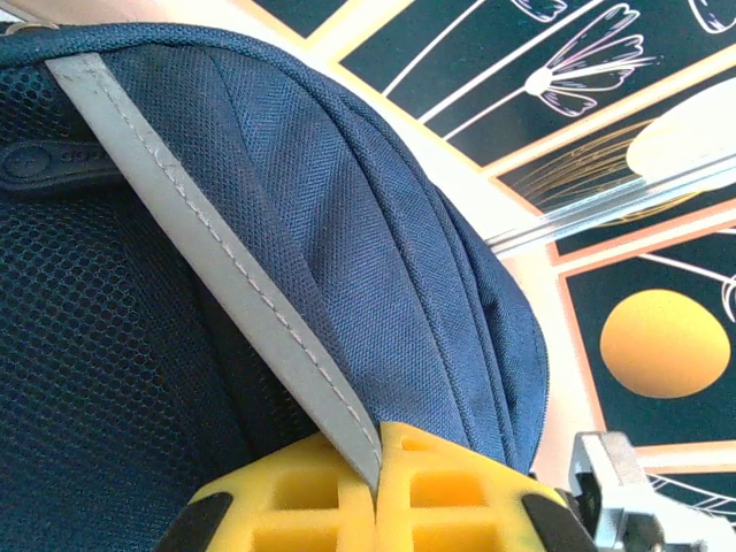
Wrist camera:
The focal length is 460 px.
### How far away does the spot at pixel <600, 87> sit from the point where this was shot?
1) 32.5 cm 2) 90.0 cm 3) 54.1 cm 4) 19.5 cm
3

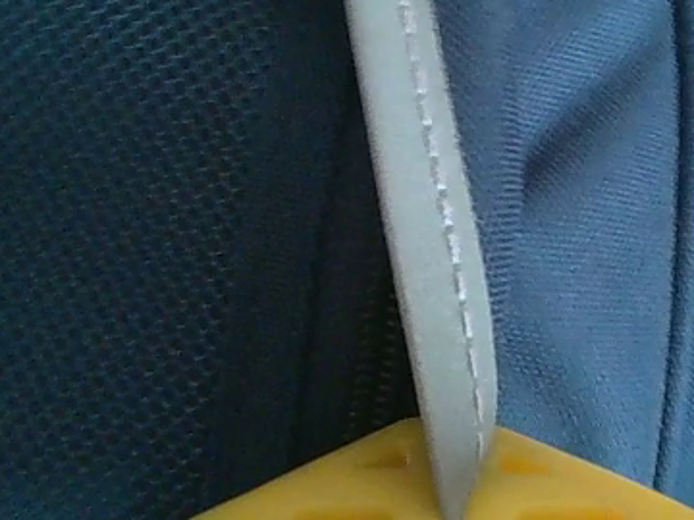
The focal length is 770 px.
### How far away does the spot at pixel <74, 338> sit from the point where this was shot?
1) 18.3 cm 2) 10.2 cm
2

